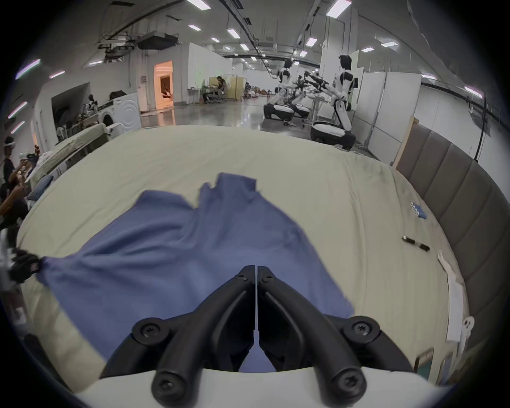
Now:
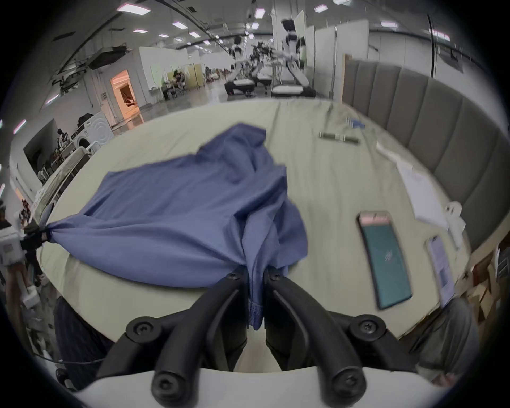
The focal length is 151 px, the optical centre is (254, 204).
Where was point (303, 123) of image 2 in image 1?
[385, 211]
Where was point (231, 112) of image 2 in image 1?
[296, 159]
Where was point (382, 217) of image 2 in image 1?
out of view
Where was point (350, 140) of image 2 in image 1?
[424, 246]
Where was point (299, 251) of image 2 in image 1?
out of view
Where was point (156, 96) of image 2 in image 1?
[193, 97]
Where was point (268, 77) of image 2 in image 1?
[306, 109]
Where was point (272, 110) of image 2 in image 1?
[346, 174]
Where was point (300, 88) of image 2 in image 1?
[342, 131]
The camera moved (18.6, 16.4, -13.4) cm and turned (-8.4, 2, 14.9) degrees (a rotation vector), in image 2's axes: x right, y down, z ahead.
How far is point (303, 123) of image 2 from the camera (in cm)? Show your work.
Match in image 1: (385, 211)
Lens distortion: too large to triangulate
Estimated depth ≈ 48.1 cm
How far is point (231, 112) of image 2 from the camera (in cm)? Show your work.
Match in image 1: (296, 159)
Lens distortion: too large to triangulate
Estimated depth ≈ 62.4 cm
